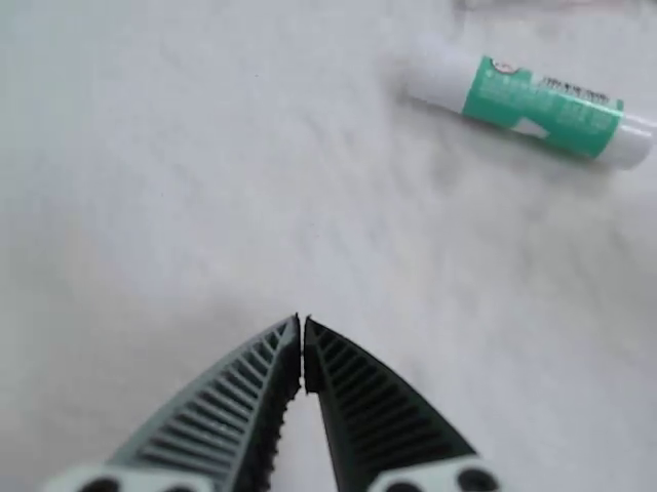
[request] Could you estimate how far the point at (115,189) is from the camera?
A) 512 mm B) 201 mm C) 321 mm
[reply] B
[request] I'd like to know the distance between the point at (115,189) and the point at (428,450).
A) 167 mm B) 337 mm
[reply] A
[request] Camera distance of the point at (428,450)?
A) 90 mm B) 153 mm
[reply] A
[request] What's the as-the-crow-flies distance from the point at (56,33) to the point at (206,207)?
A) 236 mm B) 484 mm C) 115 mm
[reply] C
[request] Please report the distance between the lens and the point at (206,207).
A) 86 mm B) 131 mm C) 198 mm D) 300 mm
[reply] C
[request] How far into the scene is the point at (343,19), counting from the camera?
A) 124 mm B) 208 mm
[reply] B
